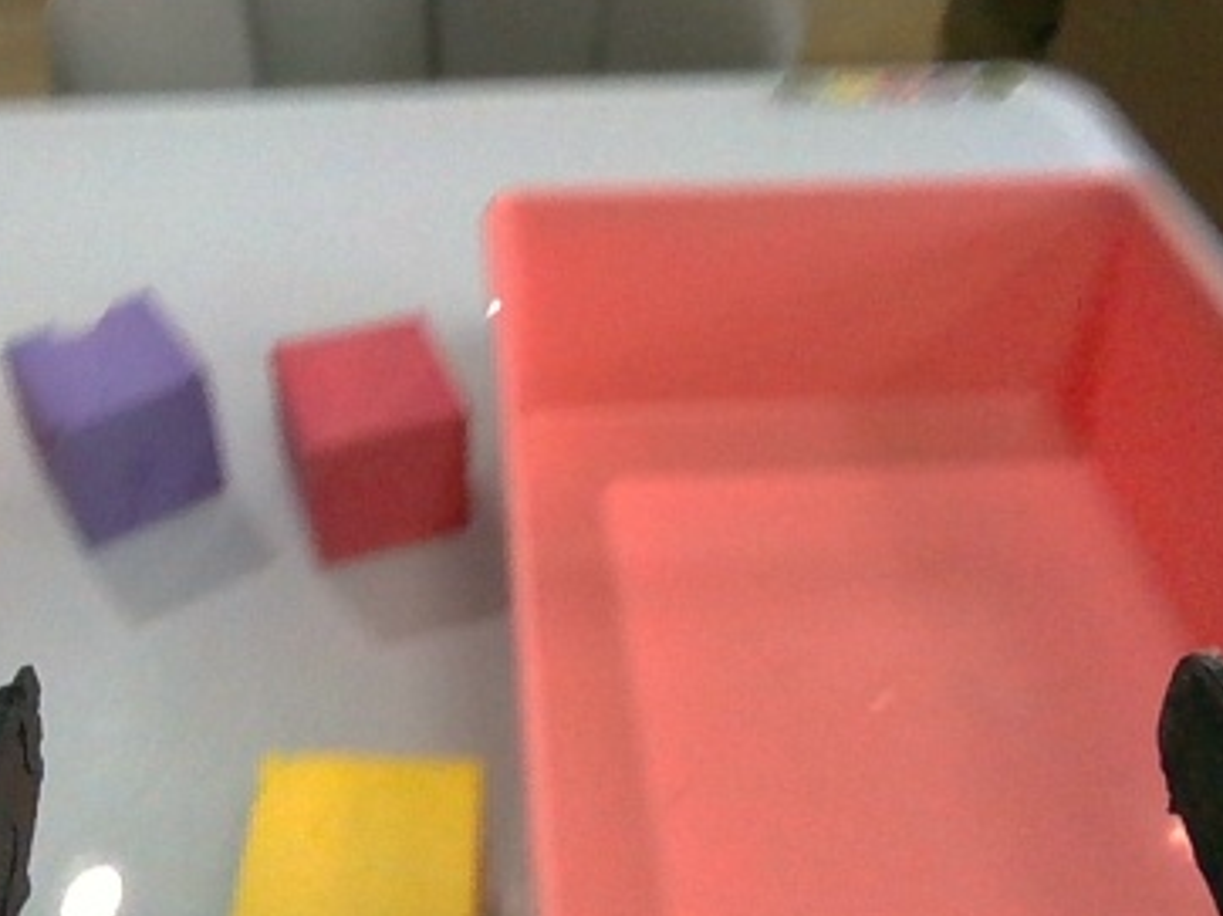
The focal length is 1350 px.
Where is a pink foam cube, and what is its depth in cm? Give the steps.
Position in the image: (376, 417)
Edge pixels: (350, 328), (406, 543)
Size in pixels = √((406 - 350)² + (543 - 328)²) = 222 px
Actual size ≈ 8.3 cm
Distance from the camera = focal length · actual size / size in pixels = 1350 · 8.3 / 222 = 50.5 cm
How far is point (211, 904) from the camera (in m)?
0.400
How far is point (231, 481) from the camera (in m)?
0.536
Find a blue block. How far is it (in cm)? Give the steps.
Position in the image: (113, 393)
Edge pixels: (88, 329), (162, 515)
Size in pixels = √((162 - 88)² + (515 - 329)²) = 200 px
Actual size ≈ 7.5 cm
Distance from the camera = focal length · actual size / size in pixels = 1350 · 7.5 / 200 = 50.6 cm
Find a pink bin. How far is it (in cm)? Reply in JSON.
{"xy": [893, 478], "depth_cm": 52.3}
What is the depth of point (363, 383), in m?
0.483
